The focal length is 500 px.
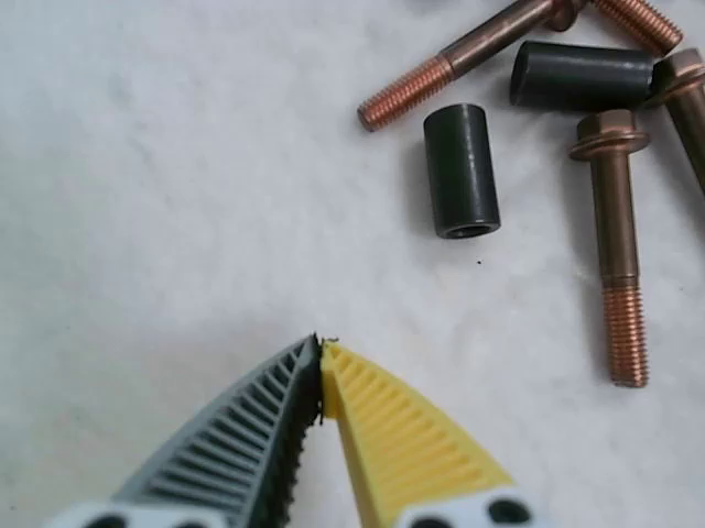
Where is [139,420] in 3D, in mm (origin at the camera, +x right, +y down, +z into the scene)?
(-62, 45, 145)

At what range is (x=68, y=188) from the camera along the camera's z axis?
16.2cm

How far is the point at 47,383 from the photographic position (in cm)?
14.9

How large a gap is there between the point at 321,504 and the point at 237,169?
4.04 inches

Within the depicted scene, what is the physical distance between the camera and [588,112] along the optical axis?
147 mm

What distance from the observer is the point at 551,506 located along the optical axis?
13.2cm

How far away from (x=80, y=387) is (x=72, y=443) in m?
0.02

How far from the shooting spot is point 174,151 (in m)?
0.16

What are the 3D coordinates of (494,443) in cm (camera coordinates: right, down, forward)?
(3.8, 4.9, 13.6)

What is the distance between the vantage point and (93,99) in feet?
0.55

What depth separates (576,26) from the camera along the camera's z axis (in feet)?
0.52

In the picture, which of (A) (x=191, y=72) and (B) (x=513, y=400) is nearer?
(B) (x=513, y=400)

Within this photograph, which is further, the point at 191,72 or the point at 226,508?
the point at 191,72

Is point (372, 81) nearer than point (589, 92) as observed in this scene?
No

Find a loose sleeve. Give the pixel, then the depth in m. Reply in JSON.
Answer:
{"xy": [463, 169], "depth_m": 0.137}

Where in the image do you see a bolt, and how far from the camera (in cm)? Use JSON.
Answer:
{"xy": [616, 241], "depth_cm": 13.7}

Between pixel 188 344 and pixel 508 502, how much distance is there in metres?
0.10

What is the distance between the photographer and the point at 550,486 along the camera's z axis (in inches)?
5.24

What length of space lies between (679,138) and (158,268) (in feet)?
0.54
